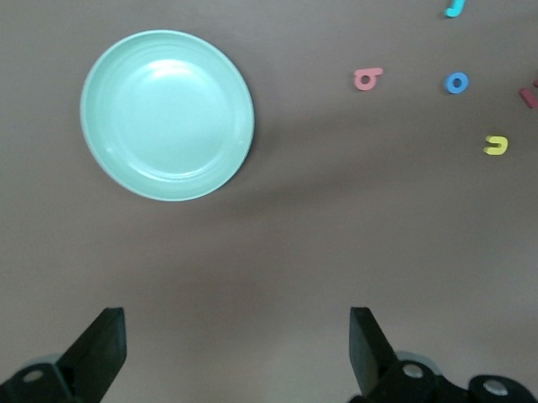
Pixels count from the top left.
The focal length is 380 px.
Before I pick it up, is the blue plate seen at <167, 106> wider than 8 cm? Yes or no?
Yes
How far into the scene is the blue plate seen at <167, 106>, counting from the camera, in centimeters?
45.4
